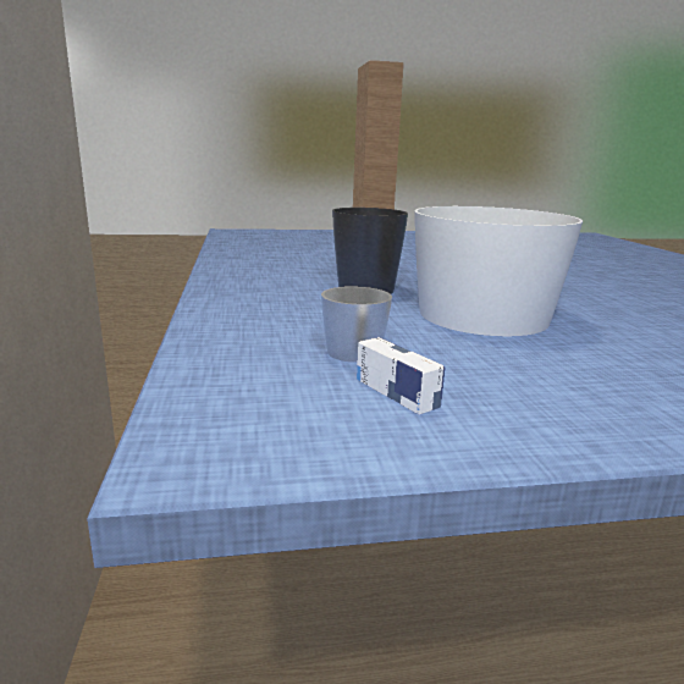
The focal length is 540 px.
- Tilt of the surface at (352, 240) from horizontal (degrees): 84 deg
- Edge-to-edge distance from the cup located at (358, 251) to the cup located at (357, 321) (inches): 5 inches
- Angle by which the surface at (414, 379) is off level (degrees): 90 deg
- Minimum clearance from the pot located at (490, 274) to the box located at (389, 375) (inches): 5 inches
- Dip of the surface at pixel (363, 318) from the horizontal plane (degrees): 84 deg
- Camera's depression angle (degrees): 20 deg
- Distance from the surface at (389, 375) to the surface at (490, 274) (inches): 6 inches
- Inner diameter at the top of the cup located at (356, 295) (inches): 2 inches
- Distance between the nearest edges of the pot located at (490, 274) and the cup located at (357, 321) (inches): 3 inches
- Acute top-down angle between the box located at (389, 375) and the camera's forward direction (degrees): 37 deg
